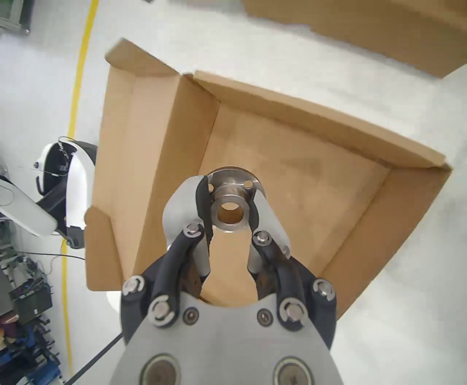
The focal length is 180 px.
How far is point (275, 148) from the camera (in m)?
0.20
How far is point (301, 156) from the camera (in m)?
0.19
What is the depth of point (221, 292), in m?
0.27
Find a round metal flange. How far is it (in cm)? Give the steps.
Location: (234, 185)
Endpoints: (234, 167), (240, 228)
Size in the image = √((240 − 234)² + (228 − 167)²) = 61 px
Physical size ≈ 4.4 cm
Distance from the camera = focal length × physical size / size in the image = 180 × 4.4 / 61 = 13.0 cm
